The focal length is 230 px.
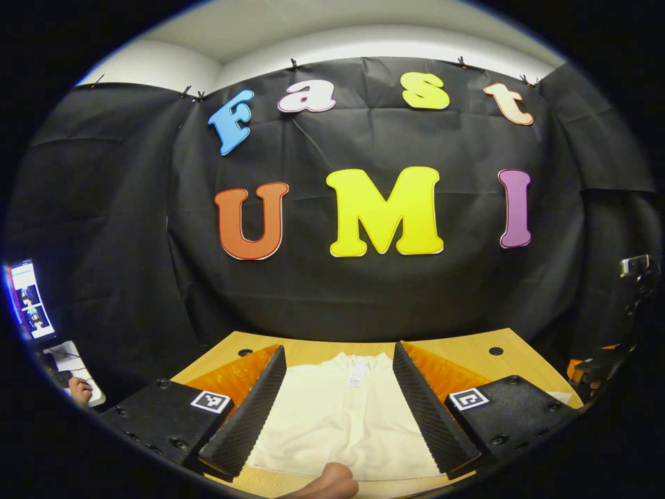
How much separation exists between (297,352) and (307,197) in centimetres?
57.4

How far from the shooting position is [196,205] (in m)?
0.762

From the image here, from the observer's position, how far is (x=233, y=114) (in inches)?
28.18

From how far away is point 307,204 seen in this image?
2.283 ft

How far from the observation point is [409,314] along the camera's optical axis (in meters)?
0.663

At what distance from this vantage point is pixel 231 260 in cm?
76.9

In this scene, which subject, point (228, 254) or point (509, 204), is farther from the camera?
point (228, 254)

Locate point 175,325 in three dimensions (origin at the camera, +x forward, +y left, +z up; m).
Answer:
(0.757, 0.711, -0.378)

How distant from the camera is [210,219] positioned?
2.548 ft

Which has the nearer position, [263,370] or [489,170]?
[263,370]

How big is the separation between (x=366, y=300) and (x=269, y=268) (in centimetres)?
34.9

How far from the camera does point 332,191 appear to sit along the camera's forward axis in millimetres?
672

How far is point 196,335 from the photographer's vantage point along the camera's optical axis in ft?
2.730

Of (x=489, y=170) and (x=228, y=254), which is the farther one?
(x=228, y=254)

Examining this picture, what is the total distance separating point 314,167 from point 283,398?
2.498 feet

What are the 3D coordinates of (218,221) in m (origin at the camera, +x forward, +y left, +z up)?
(0.784, 0.448, 0.126)

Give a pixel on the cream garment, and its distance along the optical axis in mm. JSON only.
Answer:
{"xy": [344, 415], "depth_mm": 348}

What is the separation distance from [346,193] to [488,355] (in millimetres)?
731
